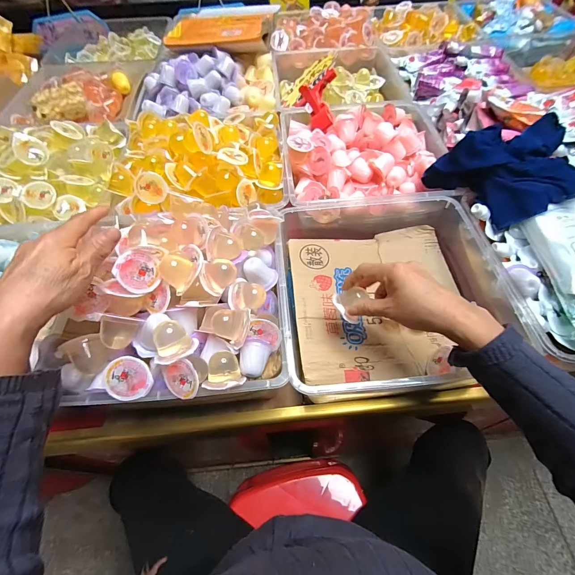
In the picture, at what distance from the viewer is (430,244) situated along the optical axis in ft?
1.78

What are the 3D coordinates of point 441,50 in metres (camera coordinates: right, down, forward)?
(0.406, -0.618, 0.832)

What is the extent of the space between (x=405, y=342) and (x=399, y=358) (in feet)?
0.11

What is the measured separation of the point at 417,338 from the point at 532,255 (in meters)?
0.20

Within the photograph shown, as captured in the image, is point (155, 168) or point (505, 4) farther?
point (505, 4)

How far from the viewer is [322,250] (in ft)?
1.73

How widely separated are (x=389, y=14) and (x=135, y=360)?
1236 mm

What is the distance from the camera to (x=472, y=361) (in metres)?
0.30

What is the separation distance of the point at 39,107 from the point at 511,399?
941 millimetres

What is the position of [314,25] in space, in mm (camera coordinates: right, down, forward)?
(83, -772, 959)

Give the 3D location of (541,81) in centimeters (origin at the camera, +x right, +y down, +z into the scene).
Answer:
(70.4, -56.8, 86.4)

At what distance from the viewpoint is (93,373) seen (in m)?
0.36

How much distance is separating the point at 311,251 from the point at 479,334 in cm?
29.4

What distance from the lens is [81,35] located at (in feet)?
5.02

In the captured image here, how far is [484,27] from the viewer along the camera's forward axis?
0.94 m

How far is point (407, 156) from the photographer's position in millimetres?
613

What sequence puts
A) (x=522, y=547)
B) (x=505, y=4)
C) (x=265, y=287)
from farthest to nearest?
(x=505, y=4) > (x=522, y=547) > (x=265, y=287)

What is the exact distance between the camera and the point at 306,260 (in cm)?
51.1

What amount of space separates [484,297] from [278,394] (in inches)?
14.01

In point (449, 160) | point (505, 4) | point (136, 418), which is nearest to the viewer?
point (136, 418)

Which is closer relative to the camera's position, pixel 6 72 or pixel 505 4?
pixel 6 72

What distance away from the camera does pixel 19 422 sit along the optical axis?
0.858 feet

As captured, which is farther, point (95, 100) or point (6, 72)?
point (6, 72)
